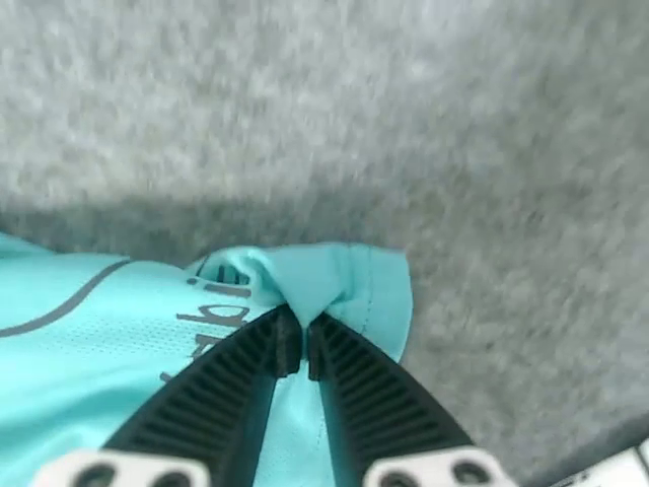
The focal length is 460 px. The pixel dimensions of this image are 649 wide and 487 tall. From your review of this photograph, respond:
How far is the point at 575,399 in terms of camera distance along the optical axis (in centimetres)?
17.4

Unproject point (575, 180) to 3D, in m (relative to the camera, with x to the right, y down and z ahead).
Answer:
(0.077, -0.021, 0.147)

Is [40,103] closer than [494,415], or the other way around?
[40,103]

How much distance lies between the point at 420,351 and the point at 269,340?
70 mm

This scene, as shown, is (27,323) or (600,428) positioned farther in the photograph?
(600,428)

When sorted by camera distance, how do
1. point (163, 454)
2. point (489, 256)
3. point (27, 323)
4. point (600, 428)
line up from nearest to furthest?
1. point (163, 454)
2. point (27, 323)
3. point (489, 256)
4. point (600, 428)

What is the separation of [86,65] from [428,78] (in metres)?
0.101

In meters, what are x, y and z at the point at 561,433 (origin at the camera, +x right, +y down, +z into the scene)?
(0.088, 0.073, 0.178)

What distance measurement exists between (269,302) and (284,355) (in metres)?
0.022

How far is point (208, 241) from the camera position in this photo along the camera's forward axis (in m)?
0.151

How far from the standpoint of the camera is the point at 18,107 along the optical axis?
0.446 feet

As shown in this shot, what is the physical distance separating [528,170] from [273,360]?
99 mm

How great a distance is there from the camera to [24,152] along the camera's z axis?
140 mm

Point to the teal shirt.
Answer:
(111, 326)

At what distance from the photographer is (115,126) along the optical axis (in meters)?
0.139

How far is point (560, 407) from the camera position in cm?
17.4

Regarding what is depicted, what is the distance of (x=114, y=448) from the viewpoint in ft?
0.252

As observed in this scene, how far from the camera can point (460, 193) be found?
0.487 feet
